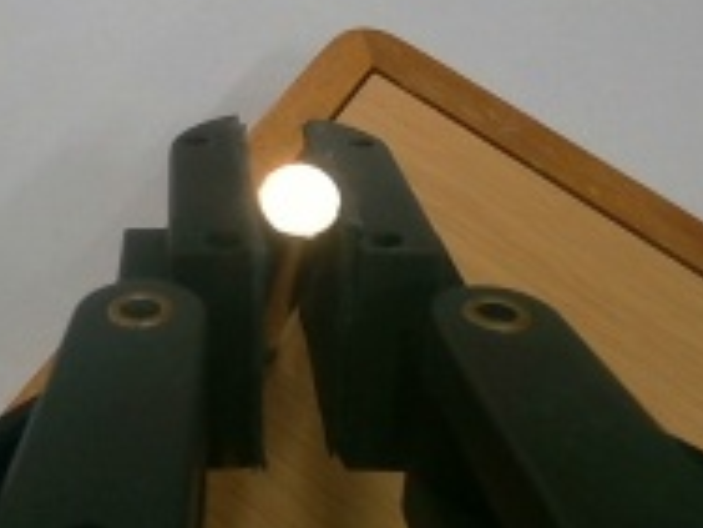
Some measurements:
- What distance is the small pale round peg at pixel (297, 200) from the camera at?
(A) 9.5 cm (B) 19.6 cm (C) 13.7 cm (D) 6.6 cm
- (A) 9.5 cm
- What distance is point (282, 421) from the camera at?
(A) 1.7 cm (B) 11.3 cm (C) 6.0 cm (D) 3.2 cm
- (B) 11.3 cm
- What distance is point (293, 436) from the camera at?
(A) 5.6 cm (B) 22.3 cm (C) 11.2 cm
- (C) 11.2 cm
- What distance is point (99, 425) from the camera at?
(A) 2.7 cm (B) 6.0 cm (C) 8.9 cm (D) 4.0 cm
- (B) 6.0 cm
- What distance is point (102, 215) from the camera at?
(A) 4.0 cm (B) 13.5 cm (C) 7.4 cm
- (B) 13.5 cm
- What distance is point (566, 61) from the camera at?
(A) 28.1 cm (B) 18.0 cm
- (B) 18.0 cm
